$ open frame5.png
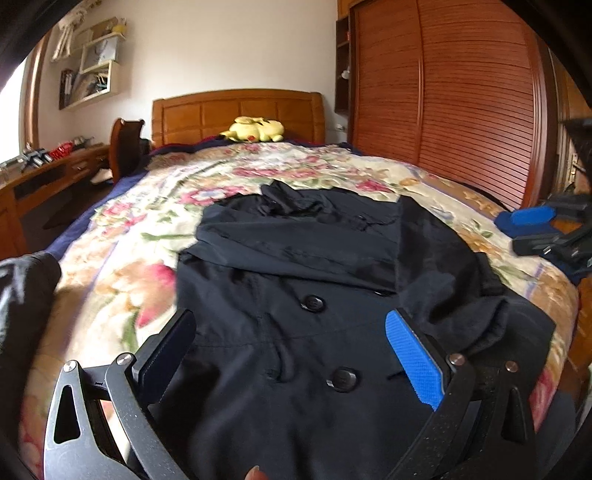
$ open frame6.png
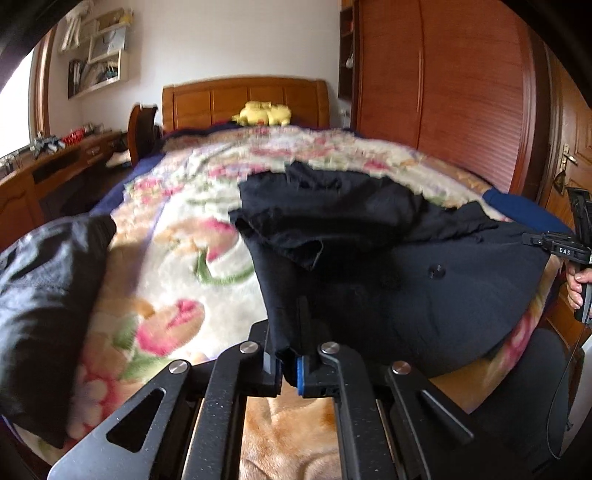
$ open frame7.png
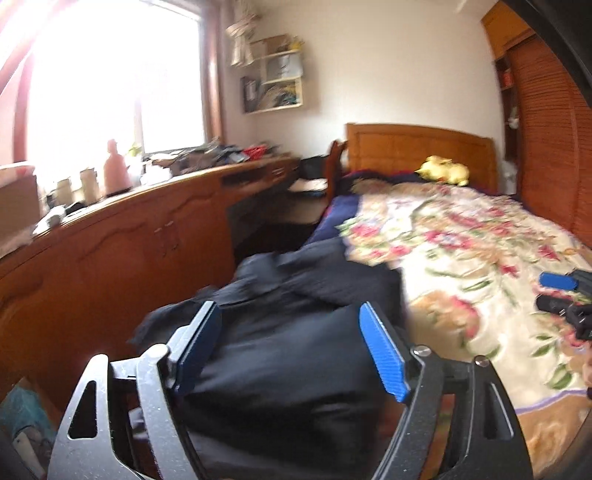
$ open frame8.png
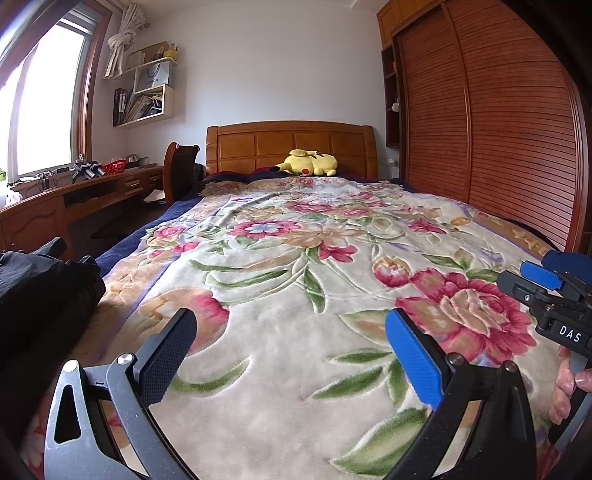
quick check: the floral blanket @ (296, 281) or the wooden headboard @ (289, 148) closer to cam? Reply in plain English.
It looks like the floral blanket is nearer.
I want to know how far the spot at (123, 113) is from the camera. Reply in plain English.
1292 millimetres or so.
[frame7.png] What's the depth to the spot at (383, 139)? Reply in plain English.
Its depth is about 1620 millimetres.
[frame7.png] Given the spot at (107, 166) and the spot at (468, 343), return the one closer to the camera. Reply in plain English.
I'd say the spot at (468, 343).
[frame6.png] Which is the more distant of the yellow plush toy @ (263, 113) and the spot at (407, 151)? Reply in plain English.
That would be the yellow plush toy @ (263, 113).
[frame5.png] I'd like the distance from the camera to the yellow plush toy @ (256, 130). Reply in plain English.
About 1424 millimetres.
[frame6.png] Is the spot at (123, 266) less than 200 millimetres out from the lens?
No.
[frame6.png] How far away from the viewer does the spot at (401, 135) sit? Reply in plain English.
The depth is 1186 millimetres.
